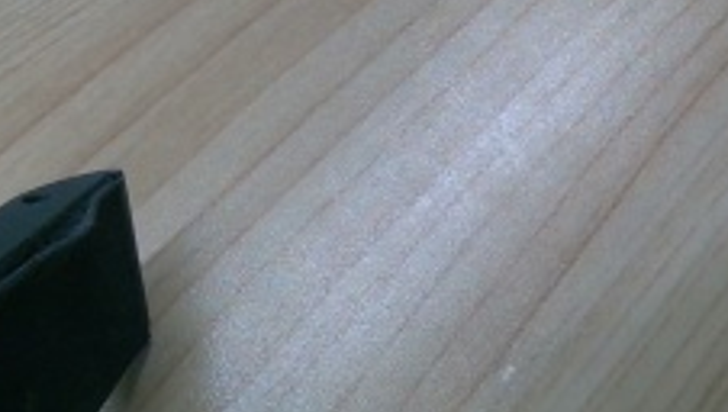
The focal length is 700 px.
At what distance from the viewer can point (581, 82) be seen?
107 mm

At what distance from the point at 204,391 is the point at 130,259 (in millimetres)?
22

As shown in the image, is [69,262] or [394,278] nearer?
[69,262]

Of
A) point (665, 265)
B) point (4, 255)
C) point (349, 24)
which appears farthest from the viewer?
point (349, 24)

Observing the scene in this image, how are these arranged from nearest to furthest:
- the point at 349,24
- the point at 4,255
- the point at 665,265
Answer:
the point at 4,255 → the point at 665,265 → the point at 349,24

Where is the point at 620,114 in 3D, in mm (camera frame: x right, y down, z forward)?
(40, -14, 104)

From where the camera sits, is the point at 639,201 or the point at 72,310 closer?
the point at 72,310

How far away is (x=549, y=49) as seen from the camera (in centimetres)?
10.9

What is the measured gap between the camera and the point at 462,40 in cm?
11.1

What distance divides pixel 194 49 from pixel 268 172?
26 millimetres

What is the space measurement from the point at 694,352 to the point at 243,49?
8.1cm

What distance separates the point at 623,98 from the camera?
0.10 metres

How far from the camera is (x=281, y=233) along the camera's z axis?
10.1 cm

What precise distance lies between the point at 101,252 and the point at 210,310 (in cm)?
2.4

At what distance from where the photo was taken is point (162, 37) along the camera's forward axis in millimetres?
116

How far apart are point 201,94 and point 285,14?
19 millimetres

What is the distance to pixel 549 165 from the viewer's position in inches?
4.00

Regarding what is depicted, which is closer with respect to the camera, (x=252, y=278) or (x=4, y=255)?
(x=4, y=255)

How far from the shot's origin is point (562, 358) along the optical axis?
0.09 m

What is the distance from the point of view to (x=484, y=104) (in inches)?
4.19

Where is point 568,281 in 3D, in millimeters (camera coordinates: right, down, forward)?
(29, 11, 94)

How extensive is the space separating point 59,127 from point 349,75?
4.4cm

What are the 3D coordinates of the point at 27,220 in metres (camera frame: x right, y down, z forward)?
(-0.033, 0.001, 0.072)
